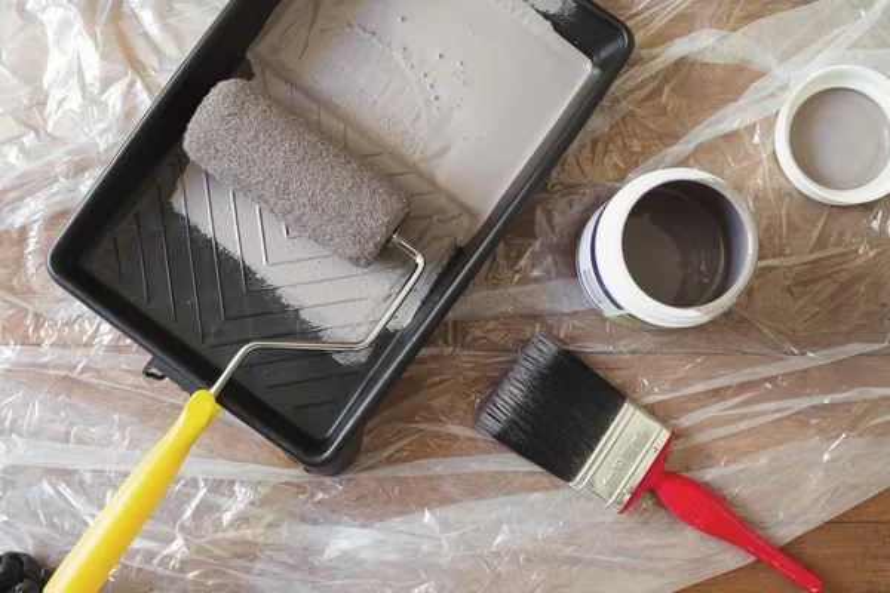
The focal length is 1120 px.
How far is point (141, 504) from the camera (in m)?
0.69
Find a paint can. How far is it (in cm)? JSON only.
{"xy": [668, 251], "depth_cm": 80.3}
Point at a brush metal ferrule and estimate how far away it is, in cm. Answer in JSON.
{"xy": [622, 457], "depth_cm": 81.5}
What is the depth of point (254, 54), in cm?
81.4
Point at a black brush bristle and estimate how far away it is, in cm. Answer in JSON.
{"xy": [551, 408], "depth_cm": 81.1}
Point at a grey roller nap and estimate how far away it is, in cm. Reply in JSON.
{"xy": [294, 172], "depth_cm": 75.1}
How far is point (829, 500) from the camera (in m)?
0.84
